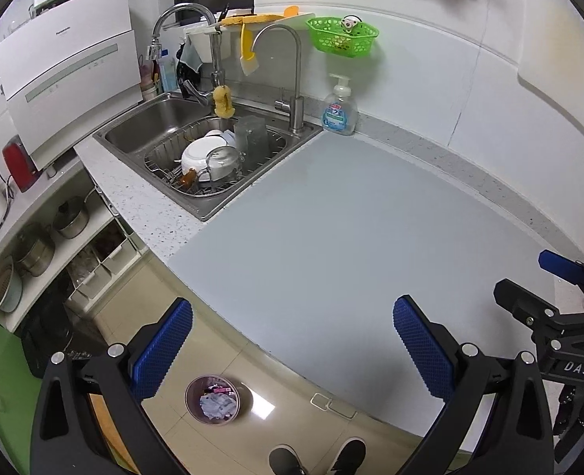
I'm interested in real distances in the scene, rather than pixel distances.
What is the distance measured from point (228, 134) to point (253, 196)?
27.9 cm

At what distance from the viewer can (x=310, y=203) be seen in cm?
40.8

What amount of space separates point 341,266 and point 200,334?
96.0 centimetres

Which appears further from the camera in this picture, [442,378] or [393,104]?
[393,104]

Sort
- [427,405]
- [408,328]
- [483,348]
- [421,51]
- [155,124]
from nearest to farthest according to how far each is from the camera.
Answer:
[408,328]
[427,405]
[483,348]
[421,51]
[155,124]

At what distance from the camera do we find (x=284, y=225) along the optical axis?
37.6 cm

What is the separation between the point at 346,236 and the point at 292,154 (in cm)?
23.6

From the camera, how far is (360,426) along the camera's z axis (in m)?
0.781

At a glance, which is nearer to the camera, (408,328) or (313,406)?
(408,328)

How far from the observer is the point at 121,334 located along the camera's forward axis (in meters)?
0.976

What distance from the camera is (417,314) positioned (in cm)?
8.9

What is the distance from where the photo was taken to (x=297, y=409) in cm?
84.3

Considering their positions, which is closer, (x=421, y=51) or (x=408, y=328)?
(x=408, y=328)

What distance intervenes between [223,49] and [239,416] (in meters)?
1.363

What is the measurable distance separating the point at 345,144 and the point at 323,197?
0.203 metres

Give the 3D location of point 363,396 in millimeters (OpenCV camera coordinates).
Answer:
(82, 184, 226)

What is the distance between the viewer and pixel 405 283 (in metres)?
0.317

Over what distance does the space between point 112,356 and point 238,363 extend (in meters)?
1.058

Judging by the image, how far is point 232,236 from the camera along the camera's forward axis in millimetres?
359

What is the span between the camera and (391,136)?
52.1 cm

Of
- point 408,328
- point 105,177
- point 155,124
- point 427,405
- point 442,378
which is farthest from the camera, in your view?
point 155,124

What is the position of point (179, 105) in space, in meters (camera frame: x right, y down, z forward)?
(-0.456, -0.530, 0.792)

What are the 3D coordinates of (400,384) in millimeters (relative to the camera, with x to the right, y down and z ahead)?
(131, 179, 232)
